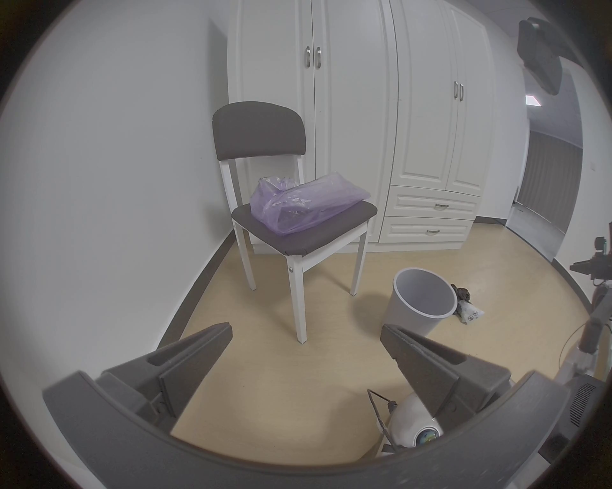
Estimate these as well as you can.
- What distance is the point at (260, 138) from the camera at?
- about 0.516 metres
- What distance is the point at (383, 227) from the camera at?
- about 0.936 metres
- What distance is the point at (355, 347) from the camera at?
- about 0.534 metres
